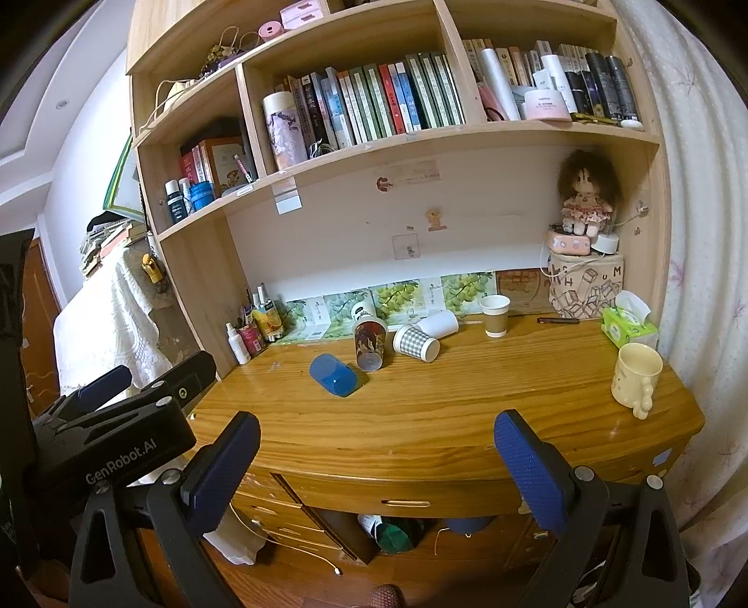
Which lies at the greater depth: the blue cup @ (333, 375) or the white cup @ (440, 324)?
The white cup

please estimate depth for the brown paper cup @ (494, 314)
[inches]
Approx. 24.1 in

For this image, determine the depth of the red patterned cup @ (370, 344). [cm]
Approx. 63.2 cm

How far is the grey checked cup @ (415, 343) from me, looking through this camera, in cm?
Approx. 61.2 cm

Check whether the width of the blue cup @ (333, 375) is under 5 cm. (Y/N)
N

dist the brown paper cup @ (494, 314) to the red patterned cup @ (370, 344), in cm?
Approx. 28.7 cm

